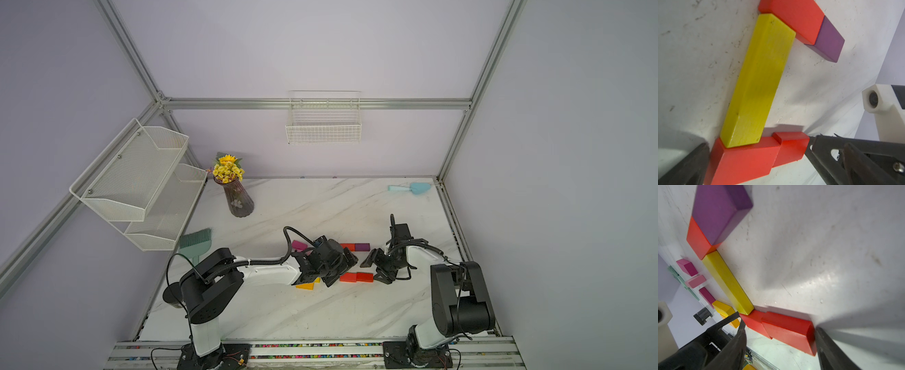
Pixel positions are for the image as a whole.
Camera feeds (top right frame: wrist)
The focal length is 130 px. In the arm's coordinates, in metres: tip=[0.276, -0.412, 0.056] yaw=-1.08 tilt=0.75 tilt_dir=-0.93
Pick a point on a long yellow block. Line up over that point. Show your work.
Long yellow block: pixel (761, 77)
Going straight down, the gripper lands at: (760, 134)
Gap right in the picture ≈ 0.003 m
Gap up in the picture ≈ 0.046 m
Picture right, in the arm's axes = (cos(yaw), sin(yaw)) = (cos(-1.08), sin(-1.08)) = (0.471, -0.882)
Picture up, in the arm's axes = (-sin(yaw), cos(yaw)) = (0.882, 0.471)
Move = gap right · picture right + gap up · picture up = 0.003 · (0.471, -0.882) + 0.046 · (0.882, 0.471) = (0.042, 0.019) m
Goal = tip + move = (0.276, -0.412) + (0.042, 0.019) = (0.318, -0.393) m
Length of the move = √(0.042² + 0.019²) = 0.046 m
Already lined up (within 0.02 m)? 0.046 ≥ 0.02, so no
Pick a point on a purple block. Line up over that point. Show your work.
Purple block: pixel (829, 41)
Going straight down, the gripper lands at: (760, 134)
Gap right in the picture ≈ 0.092 m
Gap up in the picture ≈ 0.061 m
Picture right, in the arm's axes = (cos(yaw), sin(yaw)) = (cos(-1.08), sin(-1.08)) = (0.471, -0.882)
Picture up, in the arm's axes = (-sin(yaw), cos(yaw)) = (0.882, 0.471)
Move = gap right · picture right + gap up · picture up = 0.092 · (0.471, -0.882) + 0.061 · (0.882, 0.471) = (0.097, -0.052) m
Goal = tip + move = (0.276, -0.412) + (0.097, -0.052) = (0.373, -0.464) m
Length of the move = √(0.097² + (-0.052)²) = 0.110 m
Already lined up (within 0.02 m)? 0.110 ≥ 0.02, so no
